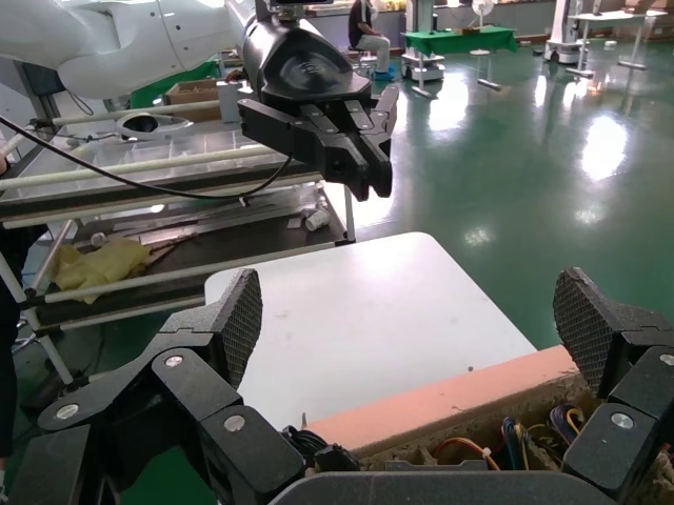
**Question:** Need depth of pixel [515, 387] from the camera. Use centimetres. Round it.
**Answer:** approx. 43 centimetres

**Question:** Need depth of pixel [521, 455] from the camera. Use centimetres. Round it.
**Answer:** approx. 39 centimetres

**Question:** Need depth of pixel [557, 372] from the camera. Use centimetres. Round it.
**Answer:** approx. 44 centimetres

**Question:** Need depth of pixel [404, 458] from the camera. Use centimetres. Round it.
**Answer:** approx. 39 centimetres

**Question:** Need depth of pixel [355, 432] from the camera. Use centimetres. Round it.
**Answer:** approx. 41 centimetres

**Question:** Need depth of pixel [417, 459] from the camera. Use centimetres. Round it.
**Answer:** approx. 40 centimetres

